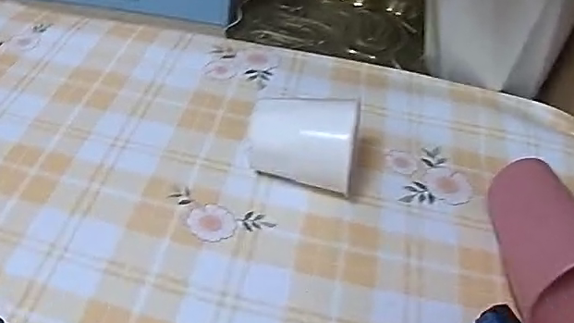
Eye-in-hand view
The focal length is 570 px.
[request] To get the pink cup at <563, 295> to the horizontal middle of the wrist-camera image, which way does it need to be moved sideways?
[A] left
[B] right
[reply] A
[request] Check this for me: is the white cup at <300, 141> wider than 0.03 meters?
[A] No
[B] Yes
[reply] B
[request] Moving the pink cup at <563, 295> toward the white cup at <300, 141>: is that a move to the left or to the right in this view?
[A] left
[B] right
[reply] A
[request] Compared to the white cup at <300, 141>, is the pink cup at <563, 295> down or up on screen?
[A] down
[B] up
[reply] A
